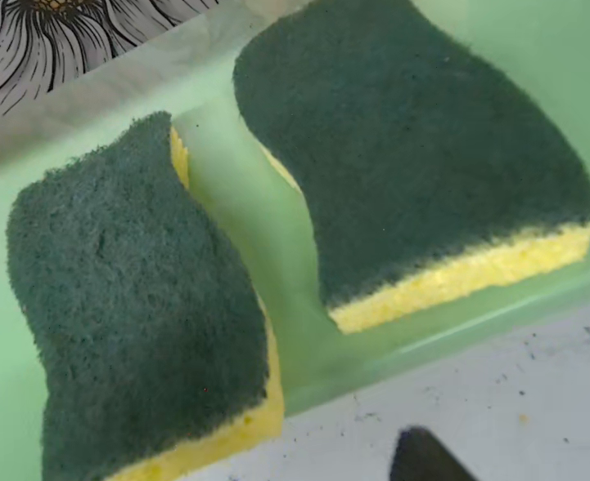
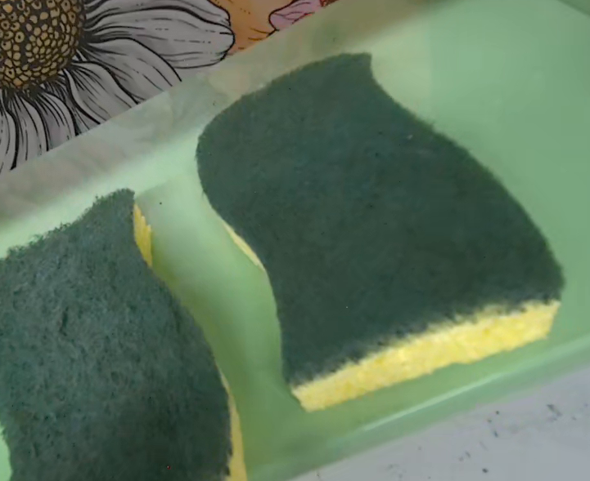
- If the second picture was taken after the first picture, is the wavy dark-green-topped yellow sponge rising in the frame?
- No
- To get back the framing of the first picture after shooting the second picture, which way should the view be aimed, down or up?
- Down
